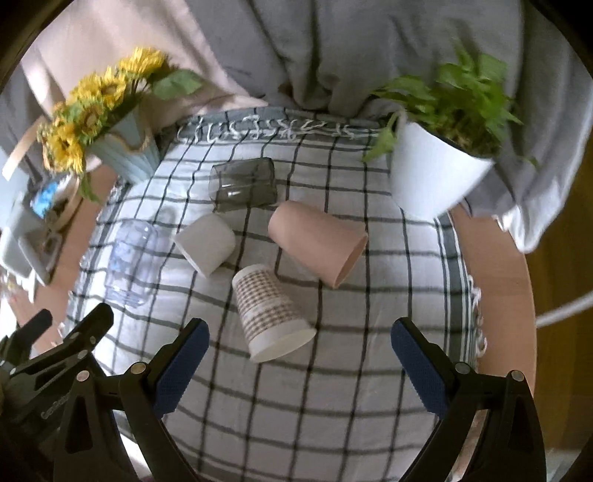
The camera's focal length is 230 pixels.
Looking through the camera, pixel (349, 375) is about 23 cm away.
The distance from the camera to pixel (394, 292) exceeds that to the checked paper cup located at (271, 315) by 7 cm.
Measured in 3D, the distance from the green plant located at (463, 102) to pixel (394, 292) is 25 cm.
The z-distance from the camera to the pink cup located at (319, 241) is 24 cm.
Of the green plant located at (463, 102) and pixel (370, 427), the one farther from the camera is pixel (370, 427).
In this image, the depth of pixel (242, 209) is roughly 34 cm.
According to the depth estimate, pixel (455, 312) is 25 cm from the camera.
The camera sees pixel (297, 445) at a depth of 20 cm.
